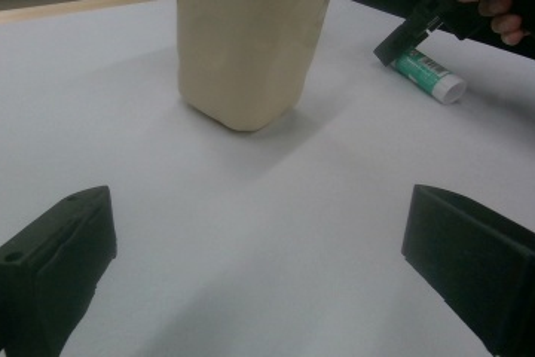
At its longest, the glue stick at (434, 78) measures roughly 6.9cm.
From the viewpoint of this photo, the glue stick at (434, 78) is 30.9cm away.
